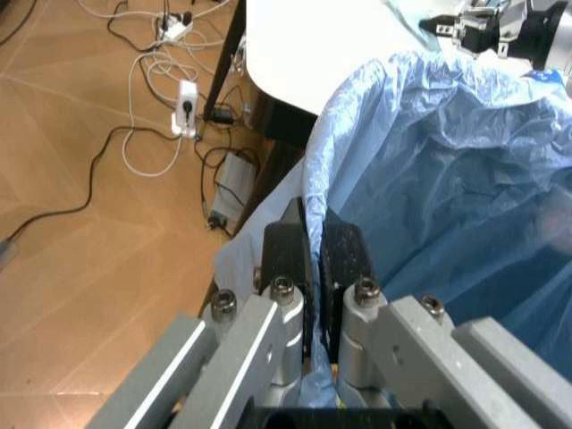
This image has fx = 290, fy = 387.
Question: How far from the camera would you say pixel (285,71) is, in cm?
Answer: 28.5 centimeters

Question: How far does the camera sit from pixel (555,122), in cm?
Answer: 17.0 centimeters

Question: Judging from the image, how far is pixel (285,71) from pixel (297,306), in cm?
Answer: 23.5 centimeters

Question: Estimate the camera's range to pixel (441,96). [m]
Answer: 0.166 meters

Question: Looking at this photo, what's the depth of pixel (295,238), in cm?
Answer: 10.9 centimeters

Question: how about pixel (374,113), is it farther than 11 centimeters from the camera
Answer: Yes

